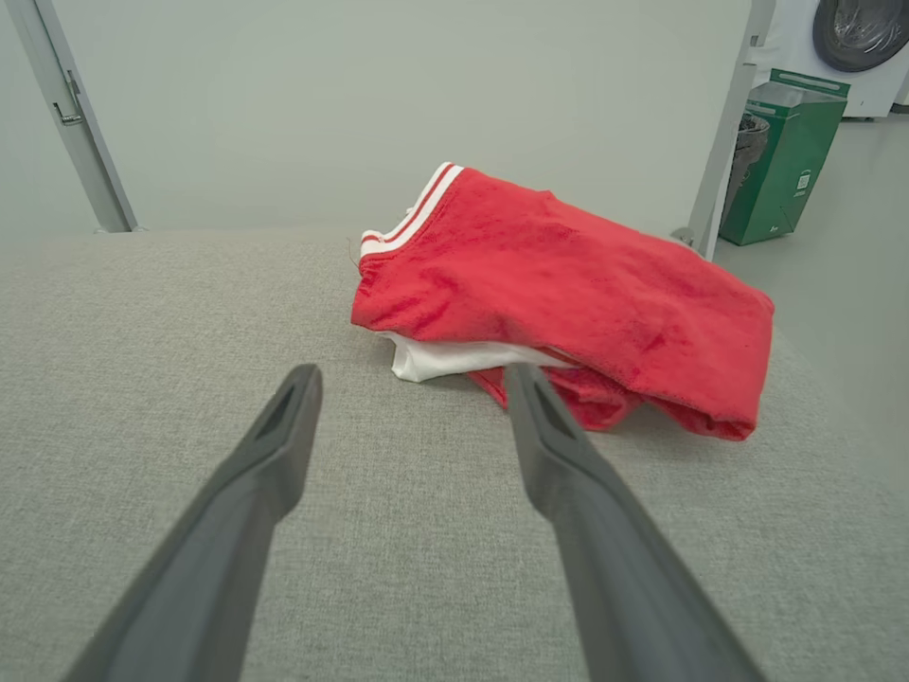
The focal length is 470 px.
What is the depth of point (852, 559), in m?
0.17
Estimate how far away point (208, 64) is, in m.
0.63
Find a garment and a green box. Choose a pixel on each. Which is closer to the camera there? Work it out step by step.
Garment: at (576, 294), depth ≈ 21.7 cm
Green box: at (780, 156), depth ≈ 120.5 cm
Compare the depths: 21.7 < 120.5
Closer to the camera: garment
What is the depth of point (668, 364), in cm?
20.2
